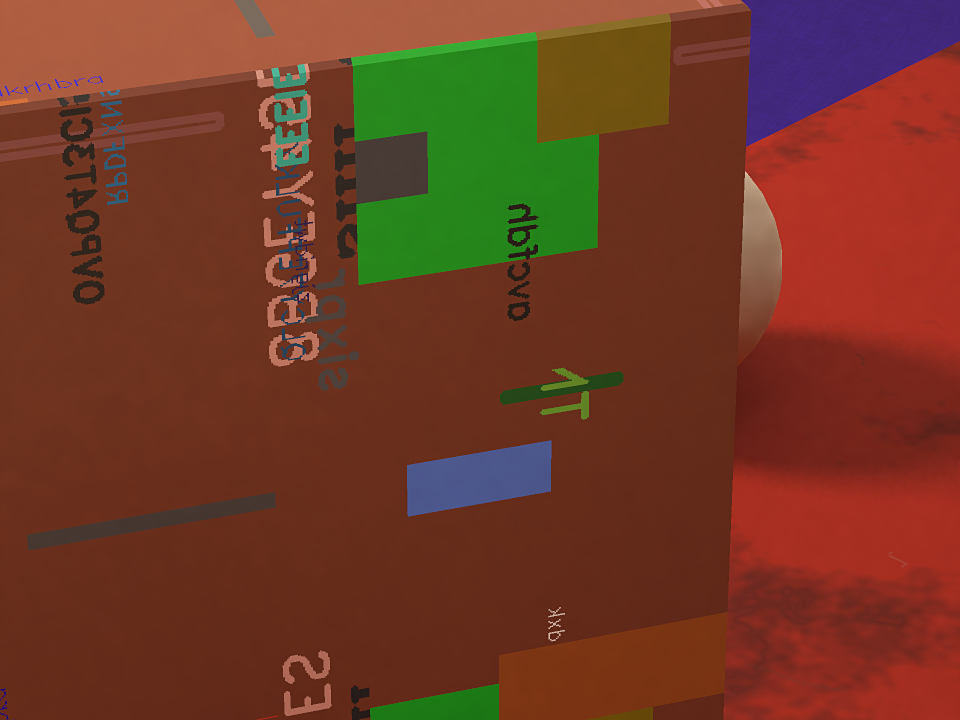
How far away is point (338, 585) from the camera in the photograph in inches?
17.73

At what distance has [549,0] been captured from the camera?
42.7cm

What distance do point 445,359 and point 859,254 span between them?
34.6cm

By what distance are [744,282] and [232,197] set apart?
28.2 centimetres

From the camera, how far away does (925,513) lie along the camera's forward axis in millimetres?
675

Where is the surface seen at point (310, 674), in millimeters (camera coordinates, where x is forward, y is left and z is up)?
(456, 23, -43)

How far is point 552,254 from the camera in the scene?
0.43 meters

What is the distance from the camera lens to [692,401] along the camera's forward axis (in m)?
0.45

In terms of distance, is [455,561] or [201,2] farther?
[455,561]

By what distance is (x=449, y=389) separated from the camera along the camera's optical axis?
440 mm

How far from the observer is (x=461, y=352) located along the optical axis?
0.44 m

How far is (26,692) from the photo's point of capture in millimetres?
443

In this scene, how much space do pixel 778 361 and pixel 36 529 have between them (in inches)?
12.67

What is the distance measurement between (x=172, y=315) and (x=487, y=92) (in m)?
0.05

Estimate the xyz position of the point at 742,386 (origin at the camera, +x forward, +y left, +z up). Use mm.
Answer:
(719, -57, -6)

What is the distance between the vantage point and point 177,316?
0.42 m

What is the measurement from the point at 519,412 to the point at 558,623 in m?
0.04

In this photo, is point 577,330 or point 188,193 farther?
point 577,330

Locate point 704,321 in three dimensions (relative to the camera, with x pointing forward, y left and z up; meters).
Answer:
(0.447, -0.030, 0.005)

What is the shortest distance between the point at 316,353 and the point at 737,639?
224mm
